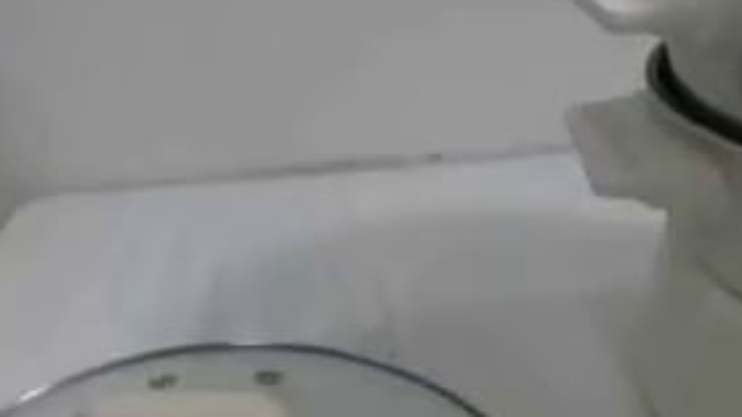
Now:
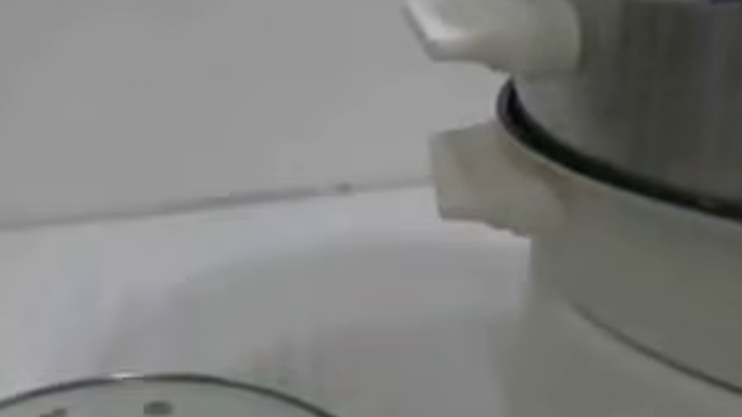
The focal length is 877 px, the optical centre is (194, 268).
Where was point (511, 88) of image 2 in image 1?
[663, 58]
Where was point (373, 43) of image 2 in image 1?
[474, 8]
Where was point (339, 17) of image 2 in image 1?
out of view
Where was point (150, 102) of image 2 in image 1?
[240, 64]
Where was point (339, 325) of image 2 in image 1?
[442, 297]
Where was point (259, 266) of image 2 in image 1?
[353, 235]
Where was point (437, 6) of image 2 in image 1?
out of view
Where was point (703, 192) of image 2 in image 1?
out of view
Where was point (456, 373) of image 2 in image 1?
[570, 350]
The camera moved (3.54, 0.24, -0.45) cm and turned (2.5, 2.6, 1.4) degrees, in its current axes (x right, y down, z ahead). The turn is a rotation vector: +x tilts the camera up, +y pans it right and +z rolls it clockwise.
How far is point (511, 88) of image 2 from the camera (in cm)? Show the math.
In image 1: (663, 58)
Lens distortion: small
With the camera's turn undone = (663, 58) rotated by (-2.5, -2.6, -1.4) degrees = (604, 92)
Disparity in x = 604 - 511 = 93 px
Pixels from centre = 604 - 194 = 410 px
Depth = (focal length * move right - pixels from centre * move ahead) / disparity = (877 * 3.54 - 410 * (-0.45)) / 93 = (3104.58 - (-184.5)) / 93 = 3289.08 / 93 = 35.4 cm
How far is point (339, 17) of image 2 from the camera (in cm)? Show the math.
In image 1: out of view, so can't triangulate
Depth: about 62.5 cm
